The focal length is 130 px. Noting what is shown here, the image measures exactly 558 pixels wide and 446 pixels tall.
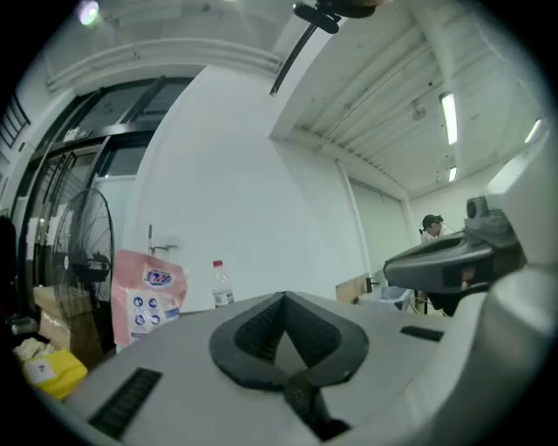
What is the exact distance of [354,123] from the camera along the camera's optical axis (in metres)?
1.354

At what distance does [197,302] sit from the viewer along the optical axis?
691 millimetres

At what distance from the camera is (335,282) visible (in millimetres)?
1196

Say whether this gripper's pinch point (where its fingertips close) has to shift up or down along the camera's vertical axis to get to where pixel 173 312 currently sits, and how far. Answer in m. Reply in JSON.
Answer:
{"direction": "down", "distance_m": 0.170}

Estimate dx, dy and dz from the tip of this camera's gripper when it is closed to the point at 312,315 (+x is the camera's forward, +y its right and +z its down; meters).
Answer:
(-0.039, 0.011, 0.002)

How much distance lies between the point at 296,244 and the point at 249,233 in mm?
404

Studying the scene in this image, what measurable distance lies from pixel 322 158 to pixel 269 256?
152.1cm

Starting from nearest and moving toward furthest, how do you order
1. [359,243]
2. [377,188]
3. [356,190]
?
[359,243] → [356,190] → [377,188]

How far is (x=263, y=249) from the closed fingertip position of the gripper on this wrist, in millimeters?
888

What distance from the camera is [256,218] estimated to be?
1.019 m

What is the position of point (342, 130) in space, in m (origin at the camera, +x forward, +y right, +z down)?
(1.488, 0.841, -1.314)

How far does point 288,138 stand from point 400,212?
3919 millimetres

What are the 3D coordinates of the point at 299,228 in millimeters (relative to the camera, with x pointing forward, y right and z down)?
(1175, 166, 30)

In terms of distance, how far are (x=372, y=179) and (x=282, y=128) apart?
218.6cm

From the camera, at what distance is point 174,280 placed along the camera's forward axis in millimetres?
271

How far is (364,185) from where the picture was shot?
2331 millimetres

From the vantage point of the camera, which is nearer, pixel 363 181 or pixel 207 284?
pixel 207 284

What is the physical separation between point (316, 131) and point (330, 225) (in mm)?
1287

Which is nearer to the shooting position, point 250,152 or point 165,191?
point 165,191

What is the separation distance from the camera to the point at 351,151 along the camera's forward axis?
1887mm

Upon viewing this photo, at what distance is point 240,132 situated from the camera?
1.176 m

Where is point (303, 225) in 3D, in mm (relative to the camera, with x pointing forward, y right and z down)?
(1207, 211, -2)

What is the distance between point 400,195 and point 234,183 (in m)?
4.591

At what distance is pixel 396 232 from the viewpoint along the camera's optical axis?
2.561 metres

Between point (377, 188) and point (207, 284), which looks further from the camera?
point (377, 188)

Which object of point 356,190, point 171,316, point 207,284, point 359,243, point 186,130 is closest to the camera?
point 171,316

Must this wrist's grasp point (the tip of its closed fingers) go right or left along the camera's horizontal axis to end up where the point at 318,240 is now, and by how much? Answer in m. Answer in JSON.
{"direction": "right", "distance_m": 0.354}
